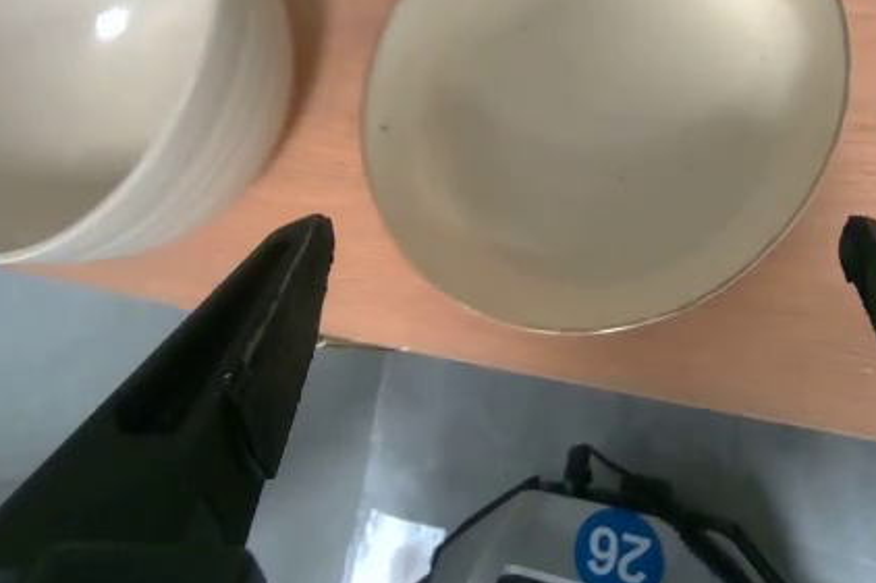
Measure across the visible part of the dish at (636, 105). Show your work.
Actual size ~ 15.2 cm
Opposite edges: (364, 105), (845, 105)
Size in the image = 845 - 364 = 481 px
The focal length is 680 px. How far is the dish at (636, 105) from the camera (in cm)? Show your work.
Distance from the camera = focal length * actual size / size in the image = 680 * 15.2 / 481 = 21.5 cm
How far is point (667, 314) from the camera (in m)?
0.20
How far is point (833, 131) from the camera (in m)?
0.19
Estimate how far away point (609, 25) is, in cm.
22.8
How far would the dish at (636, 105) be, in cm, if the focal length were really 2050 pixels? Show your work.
Distance from the camera = focal length * actual size / size in the image = 2050 * 15.2 / 481 = 64.8 cm
